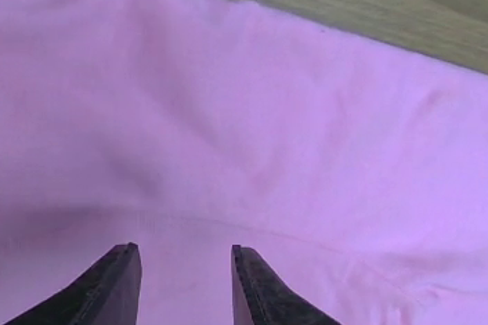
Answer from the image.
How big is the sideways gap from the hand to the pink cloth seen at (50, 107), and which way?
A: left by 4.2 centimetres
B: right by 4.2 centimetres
A
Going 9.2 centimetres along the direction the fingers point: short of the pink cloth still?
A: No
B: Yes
A
